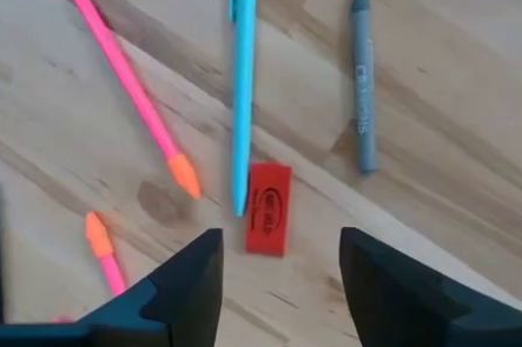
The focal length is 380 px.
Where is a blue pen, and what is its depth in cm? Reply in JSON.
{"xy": [243, 85], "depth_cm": 18.7}
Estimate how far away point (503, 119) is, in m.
0.177
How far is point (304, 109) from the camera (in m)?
0.190
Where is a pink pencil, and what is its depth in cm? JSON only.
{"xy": [127, 89], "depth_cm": 19.7}
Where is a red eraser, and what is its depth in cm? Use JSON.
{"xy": [266, 224], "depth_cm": 20.0}
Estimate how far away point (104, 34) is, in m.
0.194
